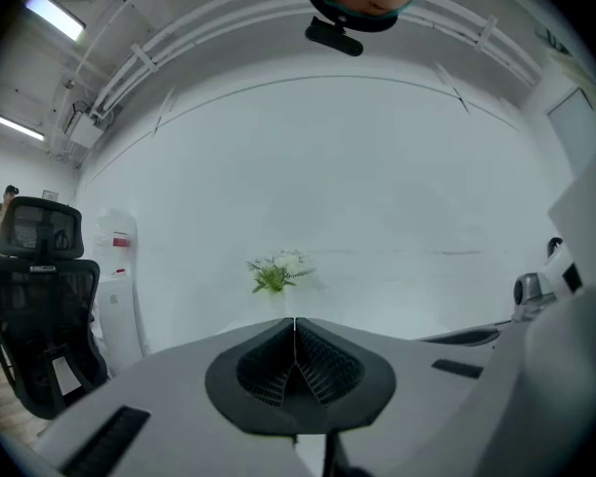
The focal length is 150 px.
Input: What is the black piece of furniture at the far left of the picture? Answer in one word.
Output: Chair
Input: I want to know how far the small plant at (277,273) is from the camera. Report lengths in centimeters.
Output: 44.8 centimeters
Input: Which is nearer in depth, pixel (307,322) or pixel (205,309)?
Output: Pixel (307,322)
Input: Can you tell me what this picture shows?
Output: A wide-angle view from a gripper shows its dark jaws in front of a white surface, with green leaves and white flowers against a plain white wall, a mesh-backed office chair on the left and pipes and lights overhead.
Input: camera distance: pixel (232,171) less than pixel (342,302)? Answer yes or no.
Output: No
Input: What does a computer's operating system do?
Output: An operating system manages the computer's hardware and lets other programs run on it.
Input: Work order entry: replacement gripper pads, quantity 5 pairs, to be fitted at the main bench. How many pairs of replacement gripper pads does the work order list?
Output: The work order lists 5 pairs of replacement gripper pads.
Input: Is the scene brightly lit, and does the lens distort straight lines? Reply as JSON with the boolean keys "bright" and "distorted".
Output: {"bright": true, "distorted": true}
